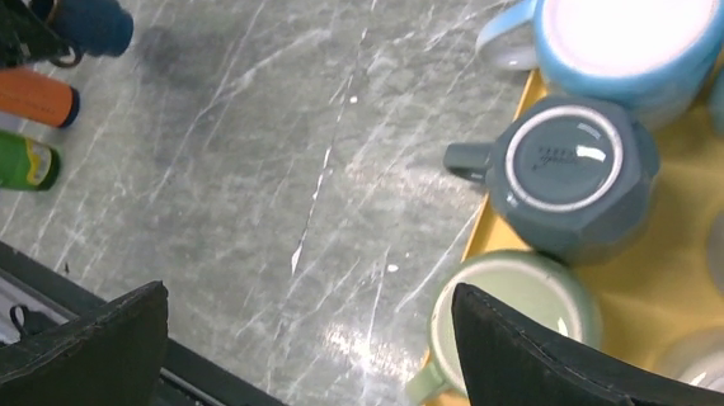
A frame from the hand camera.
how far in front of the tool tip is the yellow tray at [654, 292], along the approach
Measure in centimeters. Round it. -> Measured along the approach axis, the fingertips are short of the yellow tray at [654, 292] by 8 cm.
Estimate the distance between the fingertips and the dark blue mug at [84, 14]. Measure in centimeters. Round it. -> Measured at the fingertips, my distance to the dark blue mug at [84, 14] is 45 cm.
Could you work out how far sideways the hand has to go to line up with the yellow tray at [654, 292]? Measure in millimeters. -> The off-center distance of the yellow tray at [654, 292] from the gripper centerline is 195 mm right.
